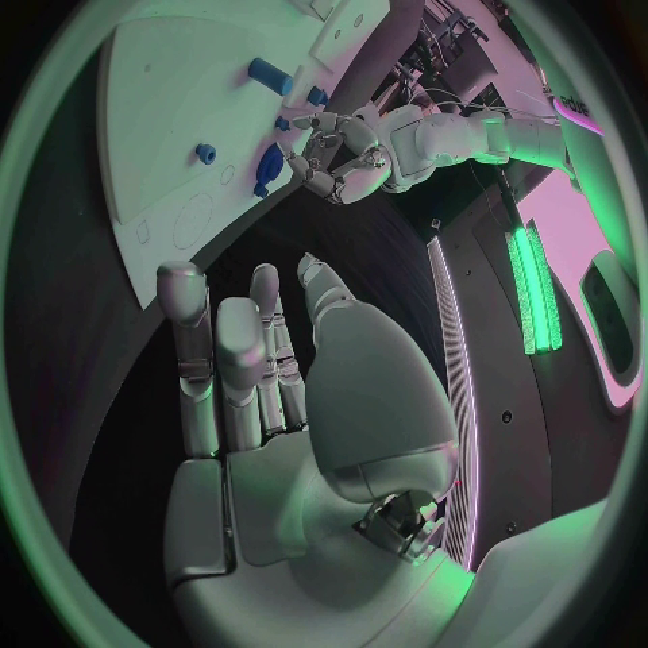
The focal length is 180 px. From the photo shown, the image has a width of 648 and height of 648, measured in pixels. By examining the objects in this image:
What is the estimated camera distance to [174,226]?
0.15 m

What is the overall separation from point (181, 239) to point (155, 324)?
13.4 cm

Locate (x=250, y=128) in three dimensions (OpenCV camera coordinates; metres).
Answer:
(-0.083, -0.188, 0.161)

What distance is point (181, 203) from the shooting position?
0.14 m

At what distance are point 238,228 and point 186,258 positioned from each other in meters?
0.16

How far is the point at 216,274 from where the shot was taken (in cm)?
32.0

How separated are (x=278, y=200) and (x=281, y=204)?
15mm

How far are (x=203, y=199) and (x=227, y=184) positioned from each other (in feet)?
0.14

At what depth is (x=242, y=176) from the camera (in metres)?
0.22

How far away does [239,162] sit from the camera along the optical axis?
0.626 ft

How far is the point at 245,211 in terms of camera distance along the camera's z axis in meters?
0.30

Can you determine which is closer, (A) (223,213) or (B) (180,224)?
(B) (180,224)

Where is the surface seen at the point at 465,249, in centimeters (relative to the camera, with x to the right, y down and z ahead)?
(210.9, -85.9, 203.0)

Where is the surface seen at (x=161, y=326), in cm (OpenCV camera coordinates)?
(-26.1, 0.4, 23.2)

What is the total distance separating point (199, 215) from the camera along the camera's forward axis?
0.18 metres

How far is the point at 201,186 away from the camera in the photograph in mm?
156

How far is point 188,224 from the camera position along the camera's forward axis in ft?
0.57

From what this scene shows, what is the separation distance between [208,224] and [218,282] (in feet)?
0.39

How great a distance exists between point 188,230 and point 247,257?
202mm
